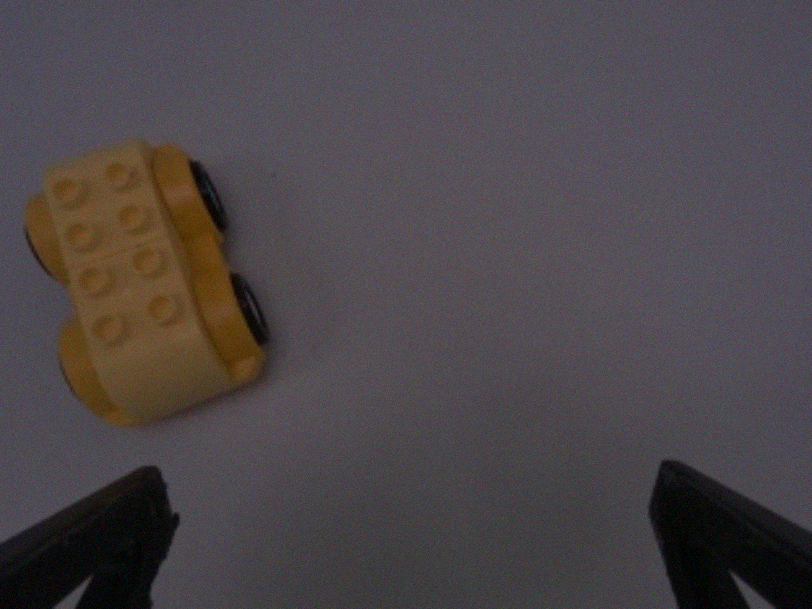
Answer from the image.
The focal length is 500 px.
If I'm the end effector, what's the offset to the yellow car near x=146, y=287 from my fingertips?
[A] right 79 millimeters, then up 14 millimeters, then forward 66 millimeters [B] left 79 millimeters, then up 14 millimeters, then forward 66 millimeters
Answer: B
